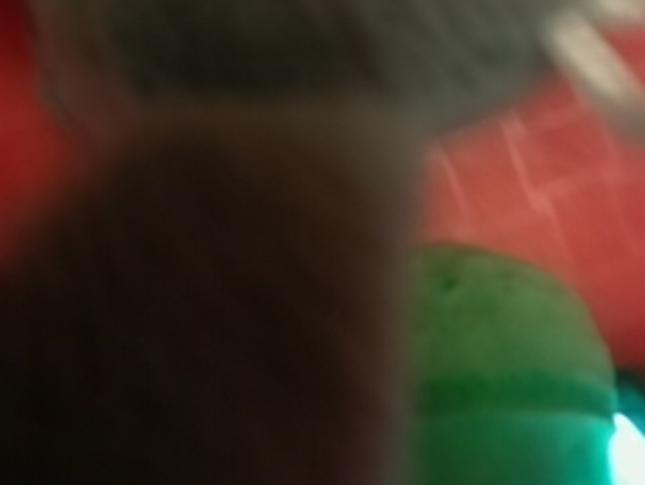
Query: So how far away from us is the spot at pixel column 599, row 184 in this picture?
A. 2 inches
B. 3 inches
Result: B.
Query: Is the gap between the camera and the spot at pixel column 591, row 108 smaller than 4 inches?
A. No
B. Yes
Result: B.
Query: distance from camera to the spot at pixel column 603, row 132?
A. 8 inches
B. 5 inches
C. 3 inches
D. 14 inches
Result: C.
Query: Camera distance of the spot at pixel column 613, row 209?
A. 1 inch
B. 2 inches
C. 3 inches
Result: C.
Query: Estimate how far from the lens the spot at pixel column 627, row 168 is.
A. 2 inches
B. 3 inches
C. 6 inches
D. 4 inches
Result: B.
